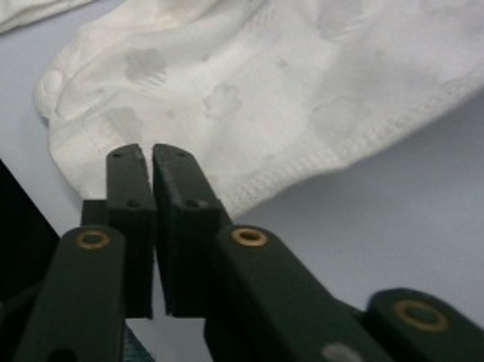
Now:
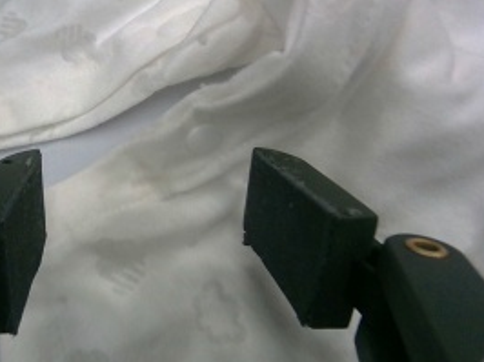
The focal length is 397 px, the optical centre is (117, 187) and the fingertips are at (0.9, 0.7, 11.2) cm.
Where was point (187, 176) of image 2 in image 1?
out of view
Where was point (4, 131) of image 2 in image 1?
[46, 0]
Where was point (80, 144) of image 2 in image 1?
[111, 2]
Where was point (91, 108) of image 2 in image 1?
out of view
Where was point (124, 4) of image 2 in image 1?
out of view
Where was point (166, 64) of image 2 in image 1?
out of view
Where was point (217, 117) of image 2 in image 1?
out of view
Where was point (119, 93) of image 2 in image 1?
out of view
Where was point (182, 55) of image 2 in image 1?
out of view
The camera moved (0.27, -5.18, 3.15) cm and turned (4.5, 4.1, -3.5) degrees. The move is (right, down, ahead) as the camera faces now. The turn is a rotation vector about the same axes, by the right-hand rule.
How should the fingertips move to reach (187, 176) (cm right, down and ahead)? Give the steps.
In image 1: out of view, so can't triangulate
Estimated depth ~ 12.6 cm
Right of the camera = (x - centre x) * depth / focal length = (187 - 117) * 12.6 / 397 = 2.2 cm
Down from the camera = (y - centre y) * depth / focal length = (176 - 187) * 12.6 / 397 = -0.3 cm
Offset = (right, down, depth) - fingertips = (2.2, -0.3, 12.6) - (0.9, 0.7, 11.2) = (1.3, -1.0, 1.4) cm
Between the fingers? no
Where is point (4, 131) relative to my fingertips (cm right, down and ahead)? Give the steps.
In image 1: (46, 0)
Lens distortion: small
Corrected for the turn = (46, 0) rotated by (-4.5, -4.1, 3.5) degrees = (30, 30)
Parallax in y = 30 - 131 = -101 px
Pixels from centre = 30 - 187 = -157 px
Depth = (focal length * move down - pixels from centre * move ahead) / parallax = (397 * (-5.18) - (-157) * 3.15) / (-101) = (-2056.46 - (-494.55)) / (-101) = -1561.91 / (-101) = 15.5 cm
Right of the camera = (x - centre x) * depth / focal length = (4 - 117) * 15.5 / 397 = -4.4 cm
Down from the camera = (y - centre y) * depth / focal length = (131 - 187) * 15.5 / 397 = -2.2 cm
Offset = (right, down, depth) - fingertips = (-4.4, -2.2, 15.5) - (0.9, 0.7, 11.2) = (-5.3, -2.9, 4.3) cm
Between the fingers? no
